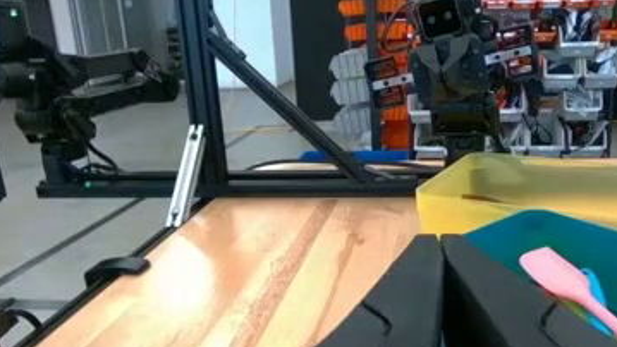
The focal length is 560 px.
1. The spot at pixel (356, 73) and the spot at pixel (256, 31): which of them is farther from the lens?
spot at pixel (256, 31)
2. The spot at pixel (528, 318) and the spot at pixel (576, 224): which of them is farther from the lens?
spot at pixel (576, 224)
3. The spot at pixel (243, 220) and the spot at pixel (134, 191): which of them is farther from the lens?
spot at pixel (134, 191)
4. Can you tell how far the spot at pixel (301, 167) is from the camera? Answer in mm. Roughly is fine. Just the number.
890
5. What distance is there between the spot at pixel (243, 220) and the spot at pixel (356, 73)? Answer in mm. Roughly is fine. Just the number.
2146
